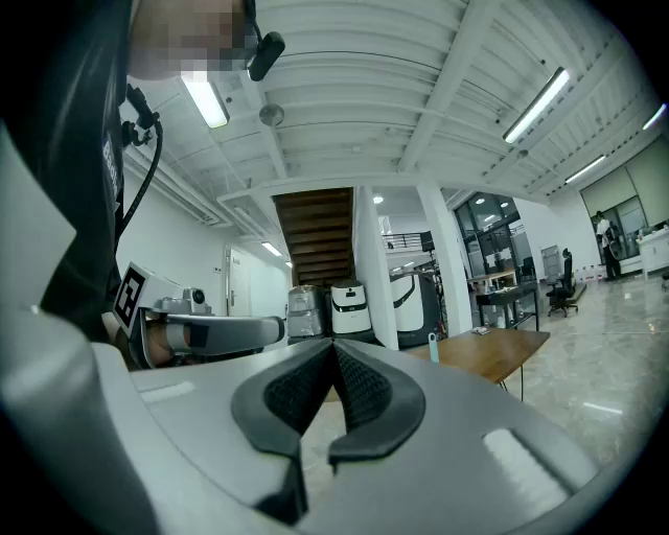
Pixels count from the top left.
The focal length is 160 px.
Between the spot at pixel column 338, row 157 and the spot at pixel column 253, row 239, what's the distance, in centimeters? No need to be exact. 263 cm
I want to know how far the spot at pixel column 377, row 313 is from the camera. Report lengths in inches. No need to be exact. About 84 in from the camera.
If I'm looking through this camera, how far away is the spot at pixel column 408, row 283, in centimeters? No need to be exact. Depth: 208 cm.
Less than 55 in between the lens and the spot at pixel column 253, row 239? Nope.
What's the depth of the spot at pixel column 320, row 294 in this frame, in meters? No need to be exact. Its depth is about 2.89 m.
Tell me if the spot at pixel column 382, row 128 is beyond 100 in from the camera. Nope.
